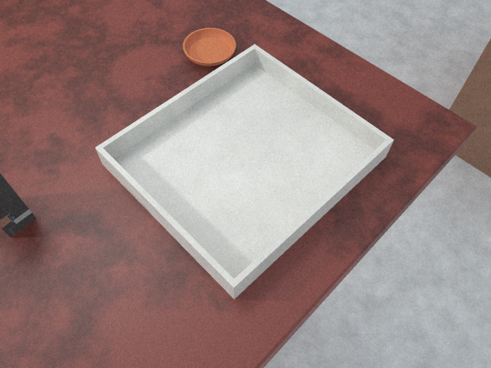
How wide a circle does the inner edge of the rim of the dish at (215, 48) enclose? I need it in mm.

52

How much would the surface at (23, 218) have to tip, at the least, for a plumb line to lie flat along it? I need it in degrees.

0

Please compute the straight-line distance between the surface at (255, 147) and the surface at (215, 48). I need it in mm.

142

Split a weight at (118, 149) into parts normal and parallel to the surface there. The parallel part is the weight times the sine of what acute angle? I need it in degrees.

89

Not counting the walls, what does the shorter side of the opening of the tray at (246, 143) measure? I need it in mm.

162

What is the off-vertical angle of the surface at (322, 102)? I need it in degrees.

0

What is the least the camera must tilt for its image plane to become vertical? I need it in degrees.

57

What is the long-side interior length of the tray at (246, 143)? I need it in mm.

182

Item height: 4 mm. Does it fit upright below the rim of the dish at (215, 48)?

yes

